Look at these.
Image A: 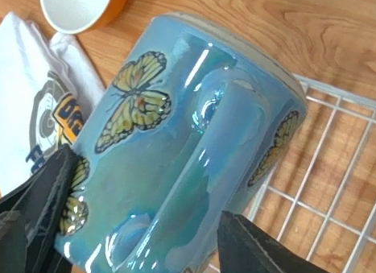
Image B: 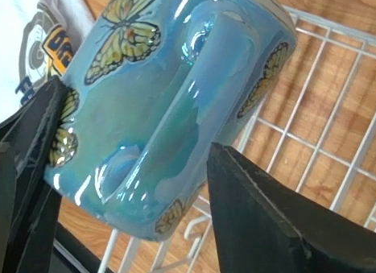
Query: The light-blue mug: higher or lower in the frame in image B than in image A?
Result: Higher
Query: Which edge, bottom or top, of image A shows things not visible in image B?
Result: Top
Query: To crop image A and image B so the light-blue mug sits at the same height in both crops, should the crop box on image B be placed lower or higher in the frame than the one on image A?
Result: Higher
